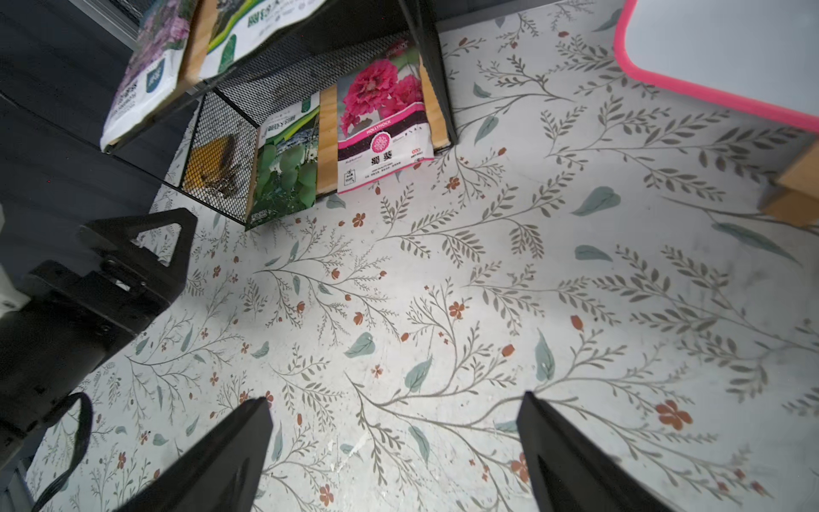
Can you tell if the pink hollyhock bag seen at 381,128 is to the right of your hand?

No

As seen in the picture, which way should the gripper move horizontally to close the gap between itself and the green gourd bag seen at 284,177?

Left

